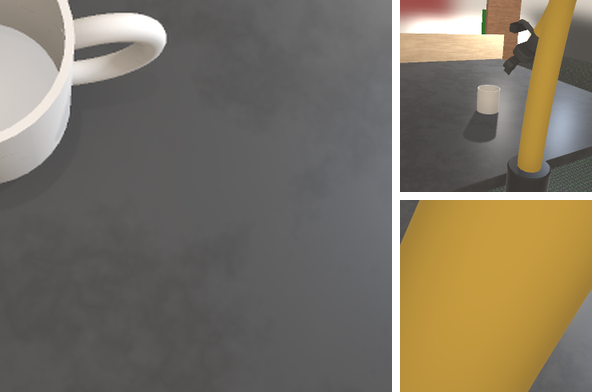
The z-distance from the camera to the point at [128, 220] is 10.3 inches.
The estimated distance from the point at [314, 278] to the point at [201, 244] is 2.1 inches.
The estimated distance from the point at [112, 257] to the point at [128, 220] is 0.7 inches.
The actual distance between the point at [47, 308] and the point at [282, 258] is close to 4.1 inches.
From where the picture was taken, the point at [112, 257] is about 10.2 inches away.
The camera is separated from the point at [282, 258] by 10.8 inches.
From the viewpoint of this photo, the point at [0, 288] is 9.7 inches away.
